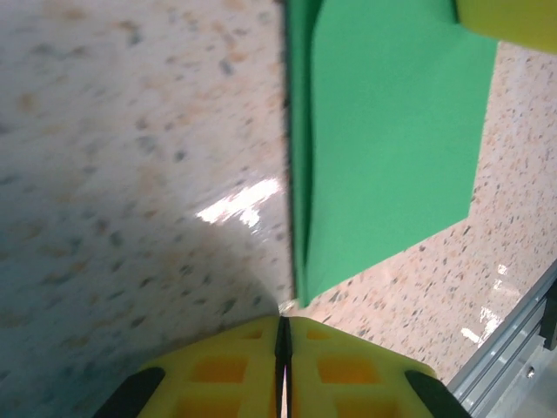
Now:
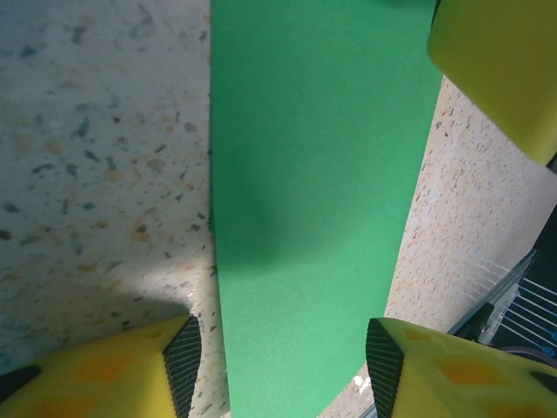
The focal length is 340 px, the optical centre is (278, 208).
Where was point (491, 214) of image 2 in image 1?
out of view
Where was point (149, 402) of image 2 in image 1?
on the gripper
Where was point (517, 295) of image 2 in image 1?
out of view
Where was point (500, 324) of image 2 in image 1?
out of view
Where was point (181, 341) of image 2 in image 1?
on the gripper
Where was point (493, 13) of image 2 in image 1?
out of view
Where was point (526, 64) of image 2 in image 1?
out of view
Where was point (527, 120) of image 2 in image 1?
out of view
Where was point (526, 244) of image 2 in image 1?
out of view
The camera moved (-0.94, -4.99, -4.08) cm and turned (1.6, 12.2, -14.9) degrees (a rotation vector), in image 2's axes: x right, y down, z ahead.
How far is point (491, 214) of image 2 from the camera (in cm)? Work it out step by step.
Same point in image 1: out of view, so can't triangulate
Depth by eye: about 26.5 cm
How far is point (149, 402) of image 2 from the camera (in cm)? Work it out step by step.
Same point in image 1: it moves with the camera, so can't triangulate
Depth by eye: about 6.1 cm
